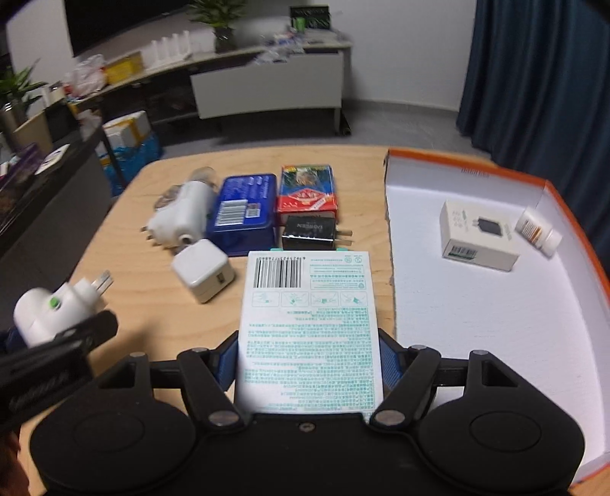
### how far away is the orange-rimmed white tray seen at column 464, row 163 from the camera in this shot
about 26.9 cm

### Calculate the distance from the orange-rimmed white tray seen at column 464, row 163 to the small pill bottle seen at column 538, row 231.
about 11.1 cm

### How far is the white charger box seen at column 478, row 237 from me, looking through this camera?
about 21.9 cm

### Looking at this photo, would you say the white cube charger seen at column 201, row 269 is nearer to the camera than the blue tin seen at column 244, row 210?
yep

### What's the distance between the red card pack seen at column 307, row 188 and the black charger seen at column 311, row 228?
about 6.3 cm

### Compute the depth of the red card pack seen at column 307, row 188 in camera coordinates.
about 28.2 cm

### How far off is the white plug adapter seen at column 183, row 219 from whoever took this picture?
about 22.2 cm

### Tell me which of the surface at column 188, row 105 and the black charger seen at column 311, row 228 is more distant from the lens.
the surface at column 188, row 105

